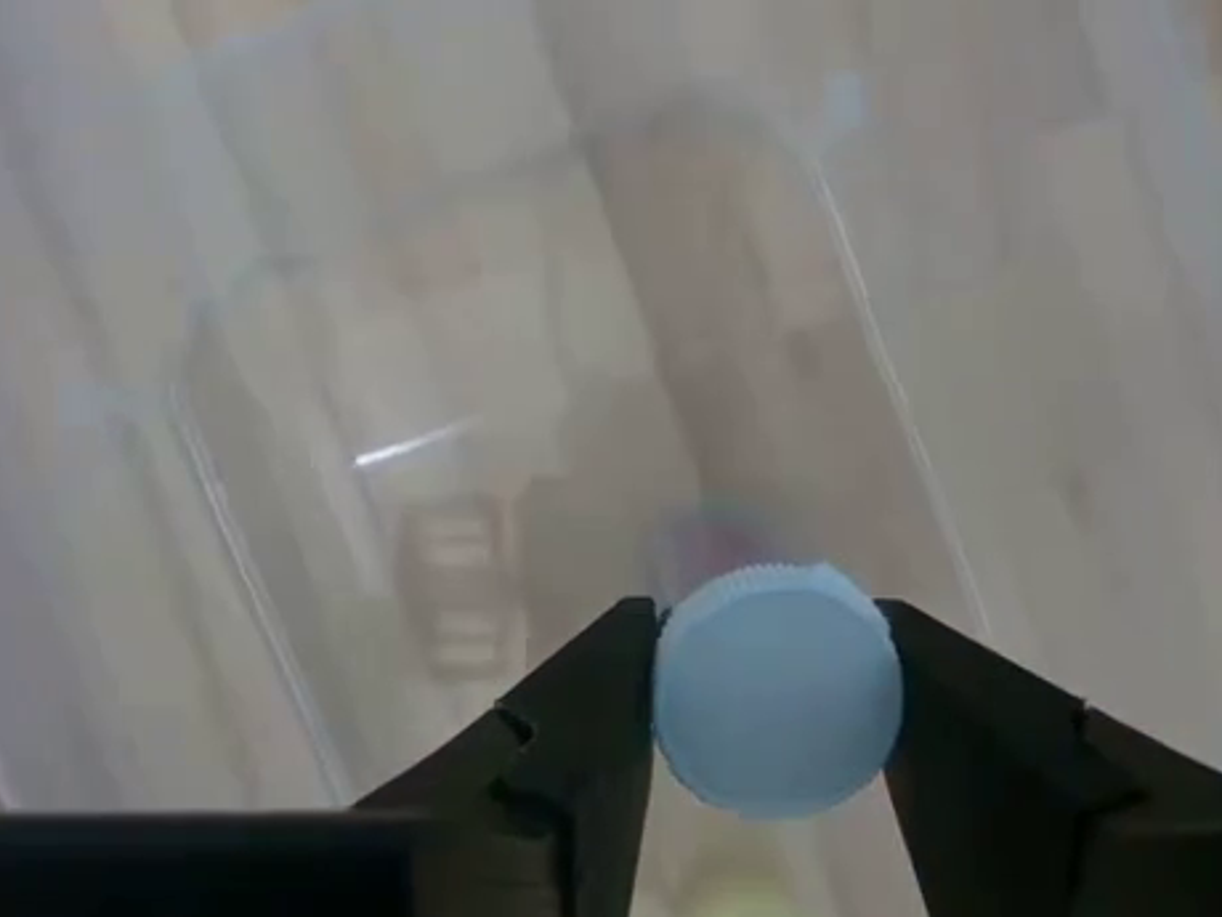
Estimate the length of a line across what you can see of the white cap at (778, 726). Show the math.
True size ≈ 2.6 cm
Endpoints: (778, 567), (778, 817)
Size in the image = 817 - 567 = 250 px
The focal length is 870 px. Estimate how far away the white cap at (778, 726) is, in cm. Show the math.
Distance = focal length × true size / size in the image = 870 × 2.6 / 250 = 9.0 cm
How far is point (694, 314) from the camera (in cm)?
15.2
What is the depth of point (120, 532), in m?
0.15
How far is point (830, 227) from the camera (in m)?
0.15
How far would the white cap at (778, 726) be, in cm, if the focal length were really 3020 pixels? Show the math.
Distance = focal length × true size / size in the image = 3020 × 2.6 / 250 = 31.4 cm
